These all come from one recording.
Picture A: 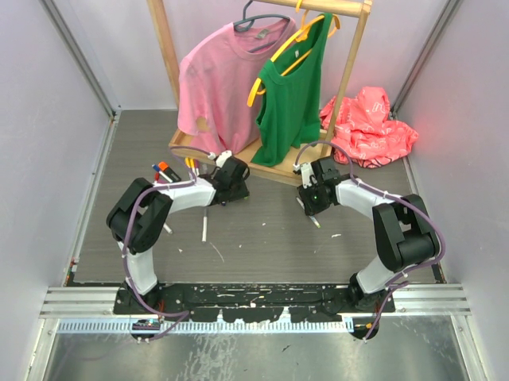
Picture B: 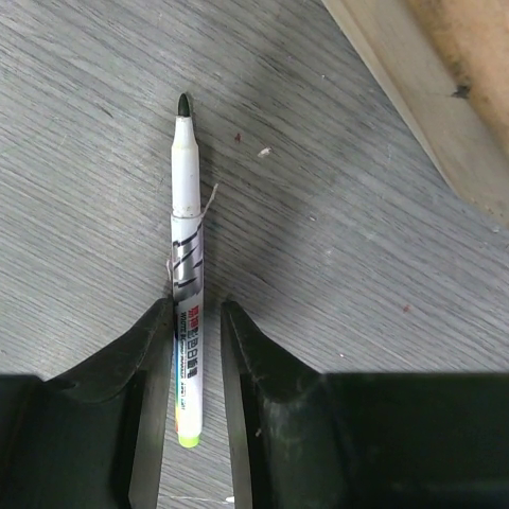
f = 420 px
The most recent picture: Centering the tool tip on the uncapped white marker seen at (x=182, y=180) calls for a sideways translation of 4 millimeters left.
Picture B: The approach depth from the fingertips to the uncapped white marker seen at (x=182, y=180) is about 16 millimeters.
